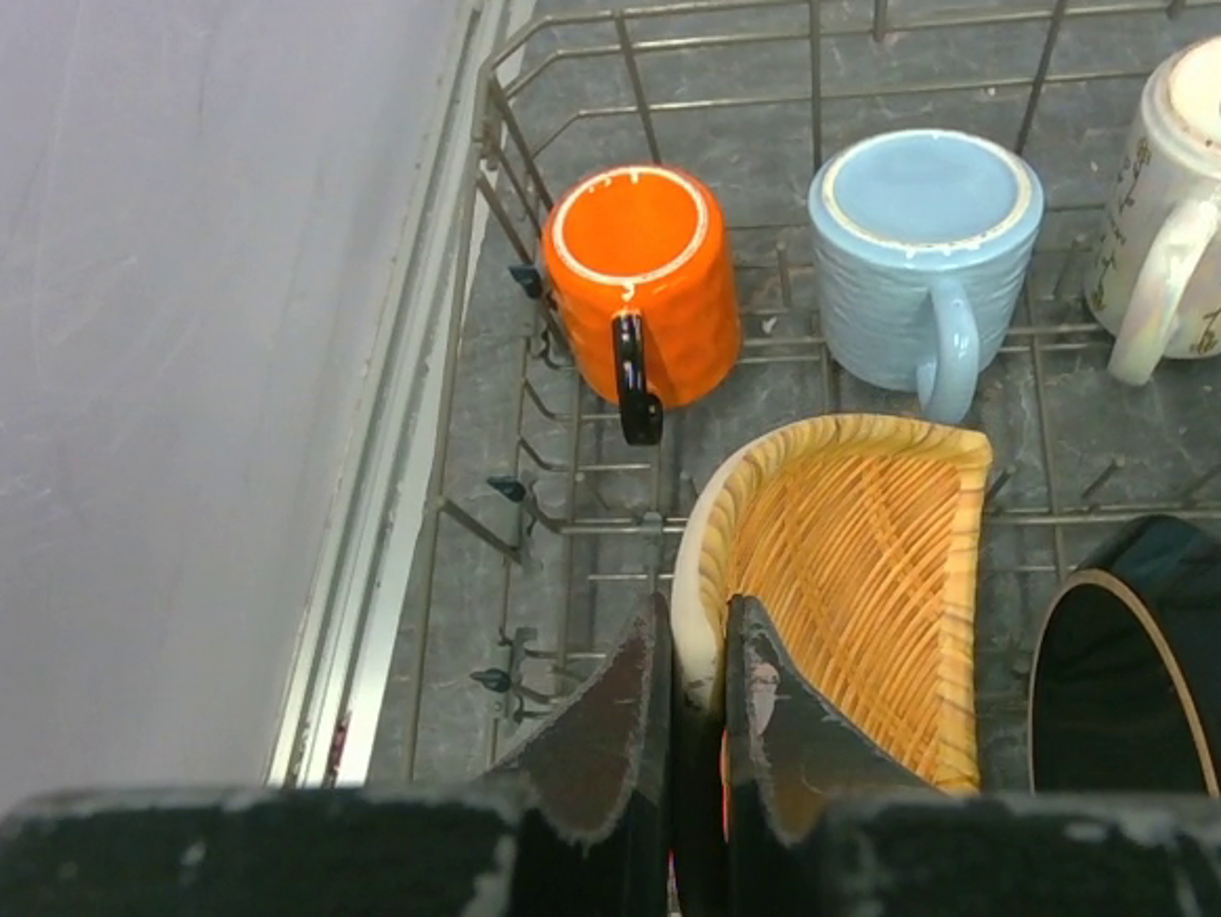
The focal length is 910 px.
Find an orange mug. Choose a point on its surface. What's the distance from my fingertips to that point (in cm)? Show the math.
Where the fingertips would meet: at (703, 612), depth ≈ 14.9 cm
Orange mug: at (636, 248), depth ≈ 40.8 cm
Forward = object depth - fingertip depth = 40.8 - 14.9 = 25.9 cm
Right of the fingertips ≈ -3.4 cm
Down from the fingertips ≈ -13.1 cm
Distance = sqrt(forward^2 + right^2 + down^2) = sqrt(25.9^2 + (-3.4)^2 + (-13.1)^2) = 29.2 cm
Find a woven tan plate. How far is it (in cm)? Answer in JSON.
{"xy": [833, 525], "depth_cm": 25.5}
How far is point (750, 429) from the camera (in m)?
0.505
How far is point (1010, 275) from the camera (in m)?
0.390
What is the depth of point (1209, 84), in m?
0.361
